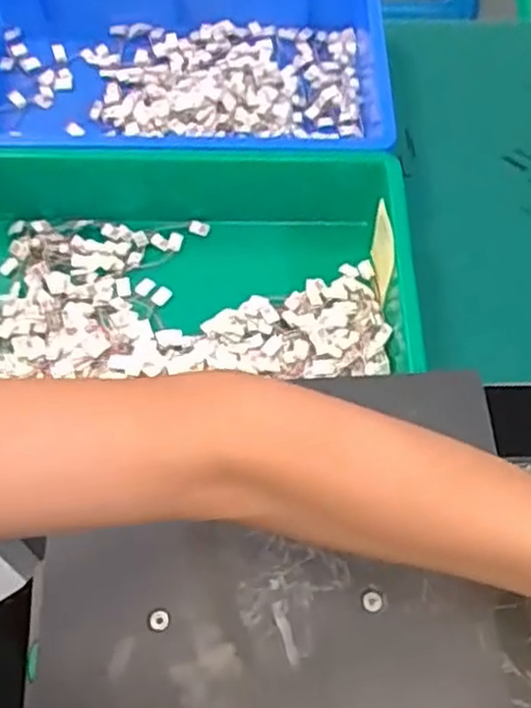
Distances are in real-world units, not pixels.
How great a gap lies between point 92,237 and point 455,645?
1.601 feet

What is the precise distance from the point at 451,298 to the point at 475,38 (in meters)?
0.287

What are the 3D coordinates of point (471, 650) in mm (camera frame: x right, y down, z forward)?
(123, 177, 417)

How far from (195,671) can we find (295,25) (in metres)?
0.721

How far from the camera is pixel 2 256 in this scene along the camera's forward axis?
70.1 centimetres

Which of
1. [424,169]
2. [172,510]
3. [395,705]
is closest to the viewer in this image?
[172,510]

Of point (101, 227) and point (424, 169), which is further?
point (424, 169)

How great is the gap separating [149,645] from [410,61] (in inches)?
26.85

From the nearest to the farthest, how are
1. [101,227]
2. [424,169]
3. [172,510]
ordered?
1. [172,510]
2. [101,227]
3. [424,169]

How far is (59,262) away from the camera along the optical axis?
0.697 metres

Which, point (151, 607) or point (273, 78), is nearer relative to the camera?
point (151, 607)

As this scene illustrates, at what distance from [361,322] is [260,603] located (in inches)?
11.10

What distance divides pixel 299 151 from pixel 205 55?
23.4 cm

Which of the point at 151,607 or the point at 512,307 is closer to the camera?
the point at 151,607

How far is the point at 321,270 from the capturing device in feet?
2.271

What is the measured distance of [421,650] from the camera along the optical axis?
41.9 cm

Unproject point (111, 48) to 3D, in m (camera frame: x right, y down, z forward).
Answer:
(-0.169, -0.335, 0.875)

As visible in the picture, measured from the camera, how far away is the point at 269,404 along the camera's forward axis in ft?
1.039

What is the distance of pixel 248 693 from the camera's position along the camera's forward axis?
0.411 metres

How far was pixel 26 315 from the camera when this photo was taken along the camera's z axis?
0.673 meters

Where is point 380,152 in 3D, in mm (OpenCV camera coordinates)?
(103, -178, 680)

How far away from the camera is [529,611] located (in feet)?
1.405

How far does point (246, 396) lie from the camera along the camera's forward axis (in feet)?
1.048
